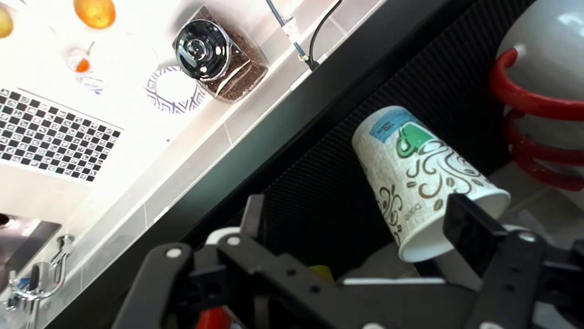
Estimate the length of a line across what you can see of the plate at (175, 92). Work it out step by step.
True size: about 15.4 cm
Edge pixels: (152, 75), (196, 109)
Size in the image = sqrt((196 - 152)^2 + (109 - 75)^2) = 56 px
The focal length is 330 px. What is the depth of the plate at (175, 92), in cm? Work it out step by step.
Distance from the camera = focal length * true size / size in the image = 330 * 15.4 / 56 = 90.8 cm
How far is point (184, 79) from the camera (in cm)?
91.2
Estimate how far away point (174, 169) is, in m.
1.02
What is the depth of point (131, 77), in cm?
87.6
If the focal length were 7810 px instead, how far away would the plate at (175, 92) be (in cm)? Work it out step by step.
Distance from the camera = focal length * true size / size in the image = 7810 * 15.4 / 56 = 2147.8 cm
